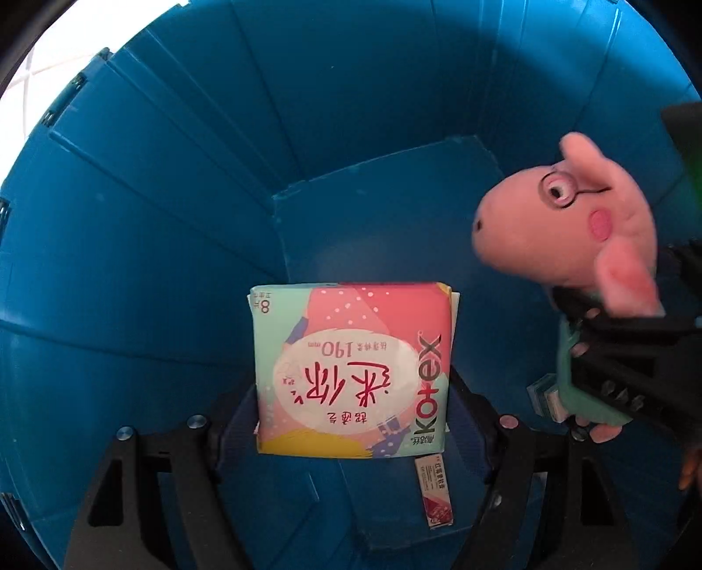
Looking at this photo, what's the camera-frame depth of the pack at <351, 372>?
9.2 centimetres
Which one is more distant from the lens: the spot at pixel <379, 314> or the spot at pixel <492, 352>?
the spot at pixel <492, 352>
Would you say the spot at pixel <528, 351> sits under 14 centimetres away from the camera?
no
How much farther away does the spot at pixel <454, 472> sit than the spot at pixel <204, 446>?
15.4 centimetres
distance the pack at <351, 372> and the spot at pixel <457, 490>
23.7 centimetres
